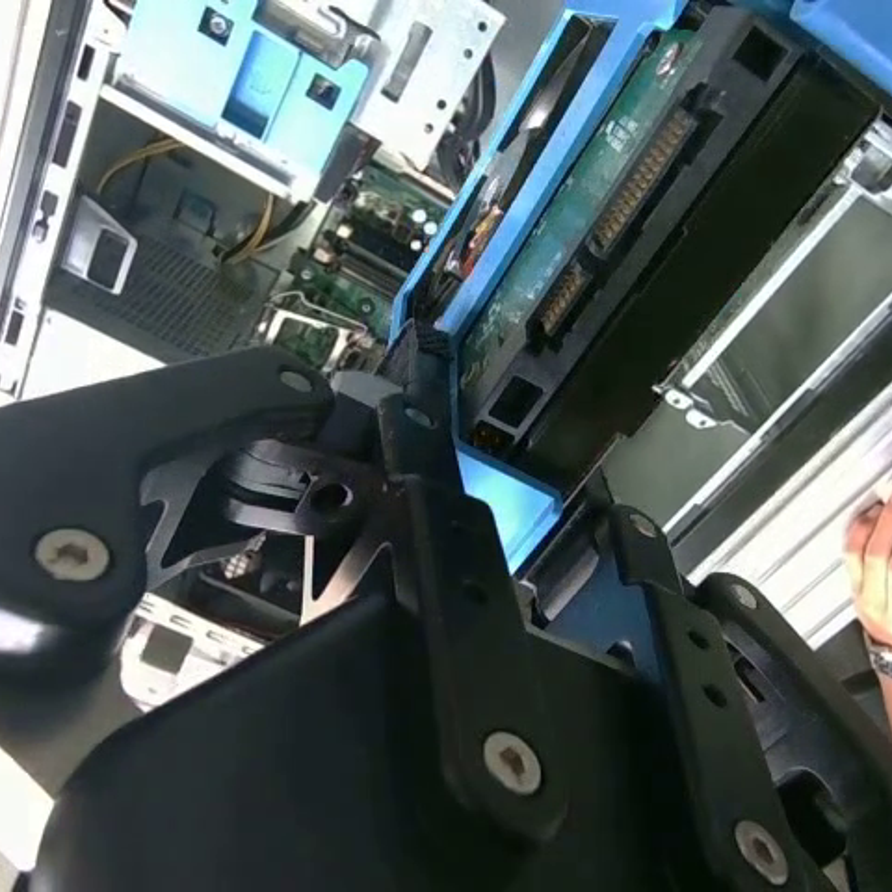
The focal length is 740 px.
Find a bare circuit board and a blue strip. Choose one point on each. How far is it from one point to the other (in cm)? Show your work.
Bare circuit board: at (619, 166), depth ≈ 11.6 cm
Blue strip: at (887, 38), depth ≈ 9.4 cm
Gap across the image ≈ 3.1 cm
Depth gap = 11.6 − 9.4 = 2.2 cm
Total distance = √(gap across the image² + depth gap²) = √(3.1² + 2.2²) = 3.8 cm
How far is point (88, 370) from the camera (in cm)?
35.3
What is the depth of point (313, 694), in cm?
7.0
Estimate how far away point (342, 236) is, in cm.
43.6
